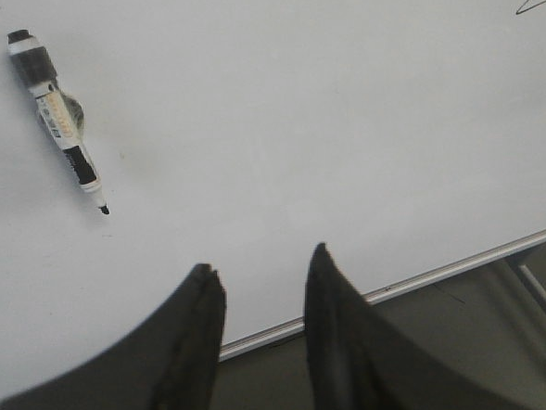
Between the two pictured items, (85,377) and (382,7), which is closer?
(85,377)

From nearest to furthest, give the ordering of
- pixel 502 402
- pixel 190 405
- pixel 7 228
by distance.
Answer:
pixel 502 402 → pixel 190 405 → pixel 7 228

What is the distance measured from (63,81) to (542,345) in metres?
1.320

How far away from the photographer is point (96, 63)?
1.057 feet

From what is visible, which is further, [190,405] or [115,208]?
[115,208]

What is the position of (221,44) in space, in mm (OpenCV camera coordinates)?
(-40, -123, 347)

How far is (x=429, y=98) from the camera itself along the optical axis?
43.3 centimetres

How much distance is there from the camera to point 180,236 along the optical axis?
0.402m

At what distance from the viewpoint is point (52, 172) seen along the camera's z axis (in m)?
0.342

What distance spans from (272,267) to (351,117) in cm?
16.3

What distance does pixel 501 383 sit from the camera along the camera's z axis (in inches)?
45.36

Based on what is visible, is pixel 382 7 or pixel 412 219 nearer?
pixel 382 7

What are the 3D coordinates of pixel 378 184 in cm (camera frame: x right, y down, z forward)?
(10.5, -2.1, 45.3)

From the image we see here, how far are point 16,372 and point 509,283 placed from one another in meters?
1.274

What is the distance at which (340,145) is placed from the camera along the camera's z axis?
0.420 metres

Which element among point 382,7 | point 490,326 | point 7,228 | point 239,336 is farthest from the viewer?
point 490,326

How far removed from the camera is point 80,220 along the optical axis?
1.196 feet

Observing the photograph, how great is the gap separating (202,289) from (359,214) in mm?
370

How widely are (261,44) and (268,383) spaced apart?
94.8 cm

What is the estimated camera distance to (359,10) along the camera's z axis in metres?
0.374

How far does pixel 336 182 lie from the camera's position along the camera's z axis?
17.12 inches

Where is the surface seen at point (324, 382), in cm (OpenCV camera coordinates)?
(1.0, 3.5, 9.1)

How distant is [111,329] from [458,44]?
16.10 inches
